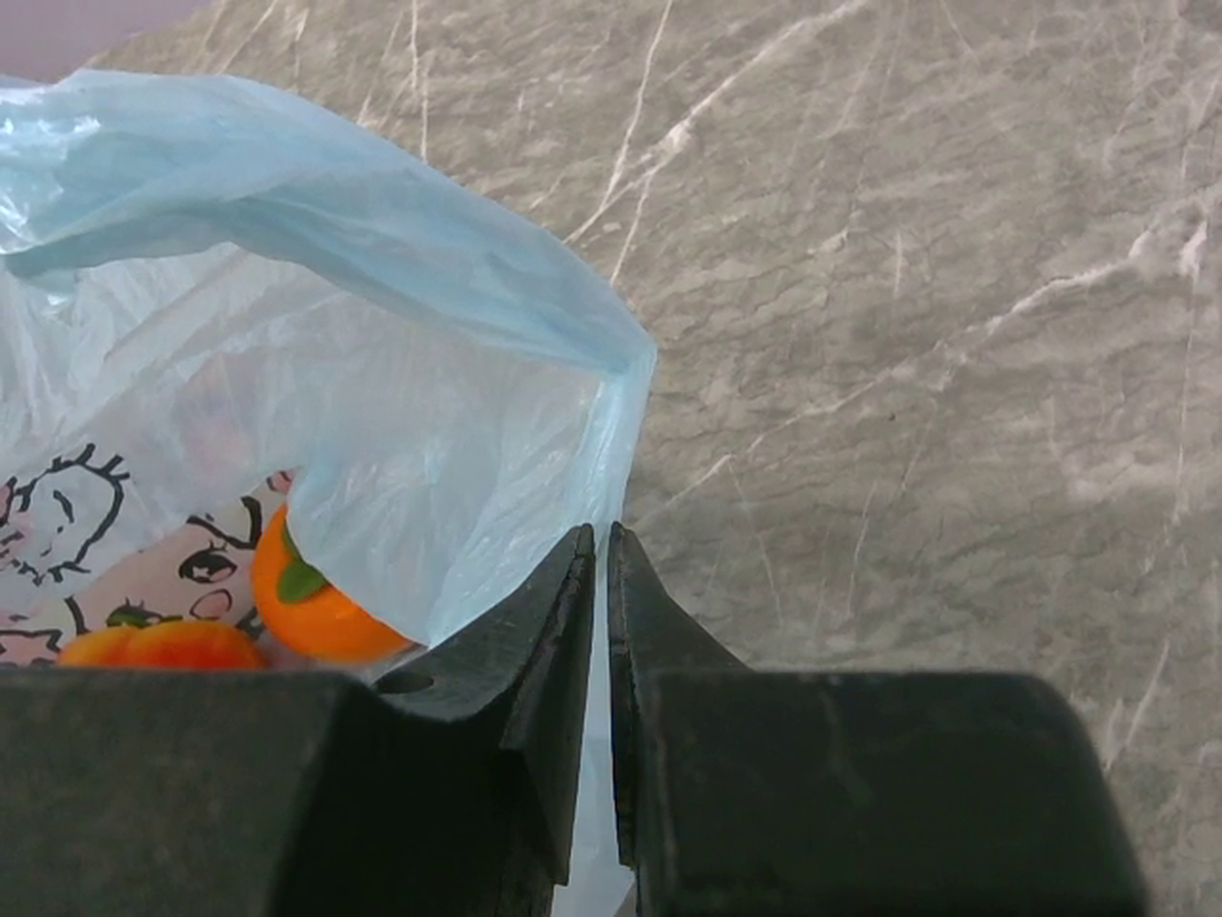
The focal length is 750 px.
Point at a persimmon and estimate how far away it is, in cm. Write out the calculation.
Position in the image: (302, 610)
Edges: (257, 547), (363, 662)
Size in the image = √((363 - 257)² + (662 - 547)²) = 156 px
Actual size ≈ 6.2 cm
Distance = focal length × actual size / size in the image = 750 × 6.2 / 156 = 29.8 cm
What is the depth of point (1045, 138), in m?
0.286
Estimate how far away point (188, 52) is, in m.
0.590
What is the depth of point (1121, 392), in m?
0.245
